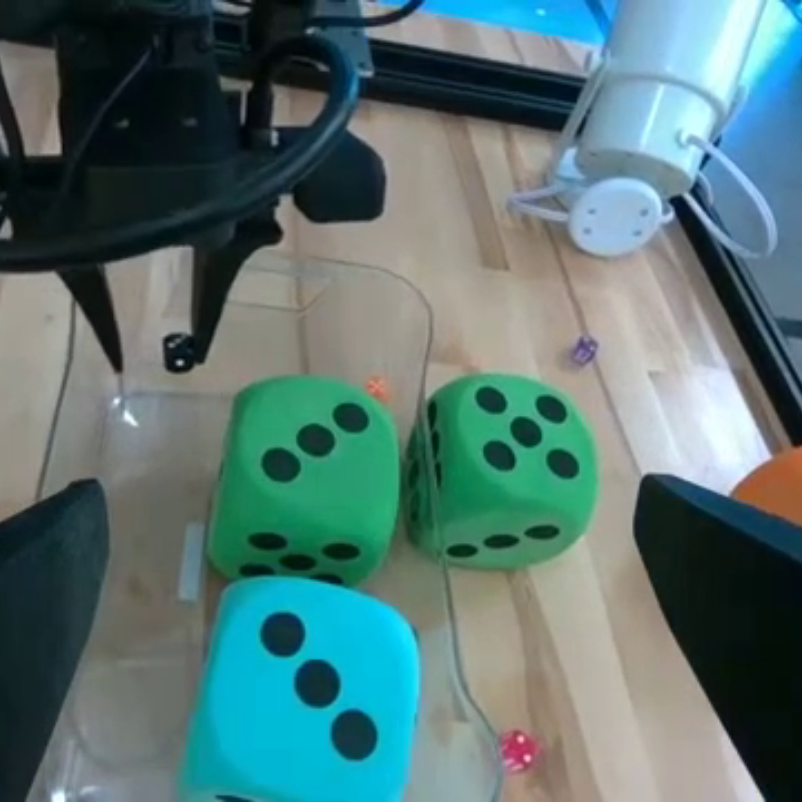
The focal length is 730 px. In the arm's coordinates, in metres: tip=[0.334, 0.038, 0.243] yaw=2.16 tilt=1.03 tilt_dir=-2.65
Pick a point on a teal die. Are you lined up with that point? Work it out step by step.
Teal die: pixel (310, 691)
Spot straight below the gripper: (274, 768)
Gap right in the picture ≈ 0.011 m
Gap up in the picture ≈ 0.026 m
Picture right, in the arm's axes = (cos(yaw), sin(yaw)) = (cos(2.16), sin(2.16)) = (-0.556, 0.831)
Picture up, in the arm's axes = (-sin(yaw), cos(yaw)) = (-0.831, -0.556)
Move = gap right · picture right + gap up · picture up = 0.011 · (-0.556, 0.831) + 0.026 · (-0.831, -0.556) = (-0.028, -0.005) m
Target = tip + move = (0.334, 0.038) + (-0.028, -0.005) = (0.306, 0.033) m
Distance to move = √((-0.028)² + (-0.005)²) = 0.028 m
Lined up (within 0.02 m)? 0.028 ≥ 0.02, so no
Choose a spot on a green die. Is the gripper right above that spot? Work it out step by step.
Green die: pixel (306, 500)
Spot straight below the gripper: (274, 768)
Gap right in the picture ≈ 0.008 m
Gap up in the picture ≈ 0.103 m
Picture right, in the arm's axes = (cos(yaw), sin(yaw)) = (cos(2.16), sin(2.16)) = (-0.556, 0.831)
Picture up, in the arm's axes = (-sin(yaw), cos(yaw)) = (-0.831, -0.556)
Move = gap right · picture right + gap up · picture up = 0.008 · (-0.556, 0.831) + 0.103 · (-0.831, -0.556) = (-0.090, -0.051) m
Target = tip + move = (0.334, 0.038) + (-0.090, -0.051) = (0.244, -0.013) m
Distance to move = √((-0.090)² + (-0.051)²) = 0.103 m
Lined up (within 0.02 m)? 0.103 ≥ 0.02, so no
